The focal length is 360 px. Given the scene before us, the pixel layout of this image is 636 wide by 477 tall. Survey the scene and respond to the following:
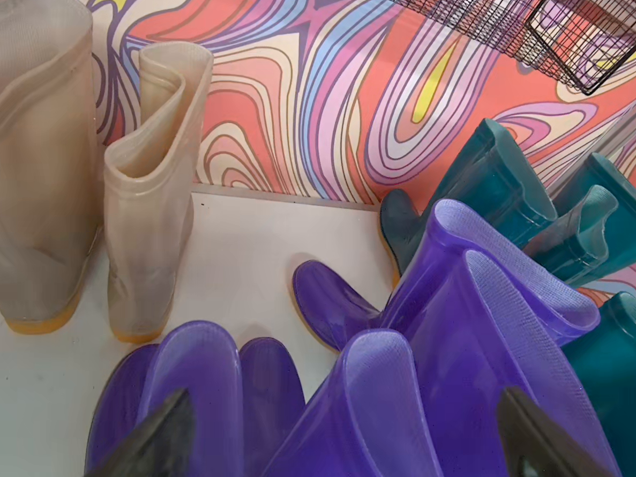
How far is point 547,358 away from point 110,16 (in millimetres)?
520

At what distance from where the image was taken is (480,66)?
54.3cm

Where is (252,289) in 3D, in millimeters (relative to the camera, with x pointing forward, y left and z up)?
(506, 87, -63)

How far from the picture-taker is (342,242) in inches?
24.23

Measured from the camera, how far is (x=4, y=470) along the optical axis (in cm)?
33.1

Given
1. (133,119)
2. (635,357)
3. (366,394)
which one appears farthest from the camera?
(133,119)

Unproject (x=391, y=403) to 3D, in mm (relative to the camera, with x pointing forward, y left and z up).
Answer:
(190, -39, -79)

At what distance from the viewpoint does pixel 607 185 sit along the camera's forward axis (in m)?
0.53

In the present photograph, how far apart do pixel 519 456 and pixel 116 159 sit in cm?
22.2

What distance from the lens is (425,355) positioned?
1.049 feet

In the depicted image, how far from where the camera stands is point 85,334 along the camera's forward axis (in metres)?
0.41

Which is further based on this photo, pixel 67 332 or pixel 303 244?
pixel 303 244

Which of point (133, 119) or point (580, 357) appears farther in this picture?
point (133, 119)

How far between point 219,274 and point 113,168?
307 mm

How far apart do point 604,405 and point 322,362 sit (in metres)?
0.30

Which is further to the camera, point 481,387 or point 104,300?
point 104,300

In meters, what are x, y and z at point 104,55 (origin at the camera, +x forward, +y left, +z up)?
(0.430, 0.252, 0.204)

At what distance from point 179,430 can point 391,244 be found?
0.55 metres

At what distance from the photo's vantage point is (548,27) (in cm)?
50.6

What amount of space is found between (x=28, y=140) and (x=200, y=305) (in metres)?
0.27

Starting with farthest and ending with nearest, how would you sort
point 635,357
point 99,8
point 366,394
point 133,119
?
point 133,119, point 99,8, point 635,357, point 366,394

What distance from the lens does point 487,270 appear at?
0.28 metres

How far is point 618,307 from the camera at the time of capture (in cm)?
31.5
